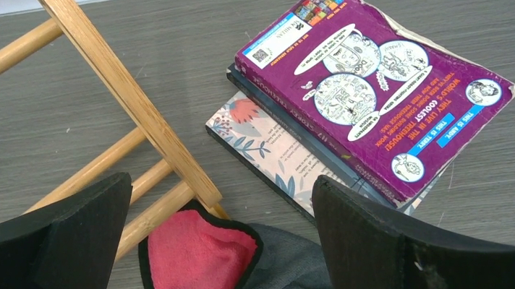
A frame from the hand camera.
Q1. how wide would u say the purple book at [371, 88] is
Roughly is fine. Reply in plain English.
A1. From the image, the width of the purple book at [371, 88] is estimated at 13 centimeters.

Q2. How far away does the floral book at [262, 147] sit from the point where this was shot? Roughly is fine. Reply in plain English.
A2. The camera is separated from the floral book at [262, 147] by 30 centimeters.

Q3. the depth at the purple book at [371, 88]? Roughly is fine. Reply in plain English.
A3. The depth of the purple book at [371, 88] is 27 centimeters.

